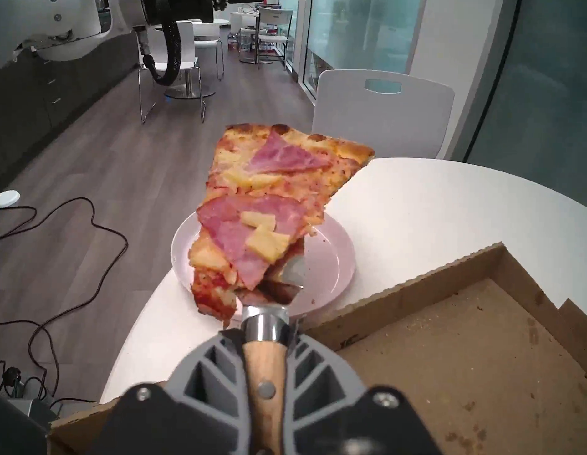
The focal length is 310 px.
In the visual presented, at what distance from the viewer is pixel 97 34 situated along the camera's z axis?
0.270 meters

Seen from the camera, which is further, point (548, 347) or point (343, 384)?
point (548, 347)

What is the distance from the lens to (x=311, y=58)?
3.600 metres

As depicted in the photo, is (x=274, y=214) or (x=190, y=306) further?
(x=190, y=306)

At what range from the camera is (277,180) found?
15.1 cm

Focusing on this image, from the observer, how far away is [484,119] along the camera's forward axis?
3.510 feet

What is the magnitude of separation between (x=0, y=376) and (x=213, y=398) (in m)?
1.298

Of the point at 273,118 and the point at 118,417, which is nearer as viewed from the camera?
the point at 118,417

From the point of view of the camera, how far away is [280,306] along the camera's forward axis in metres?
0.124

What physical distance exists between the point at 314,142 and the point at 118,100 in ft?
11.962

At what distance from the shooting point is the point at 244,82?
3801mm

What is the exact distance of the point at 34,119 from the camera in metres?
1.904

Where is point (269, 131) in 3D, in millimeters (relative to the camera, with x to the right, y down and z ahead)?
(-13, -55, 175)

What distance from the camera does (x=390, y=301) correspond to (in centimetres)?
24.6

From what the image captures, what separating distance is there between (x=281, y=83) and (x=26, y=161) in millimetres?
3012

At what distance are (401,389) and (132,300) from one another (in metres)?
1.182

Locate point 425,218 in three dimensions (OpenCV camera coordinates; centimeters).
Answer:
(18.0, -1.4, 42.0)

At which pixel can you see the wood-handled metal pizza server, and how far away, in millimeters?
(264, 385), 98 millimeters
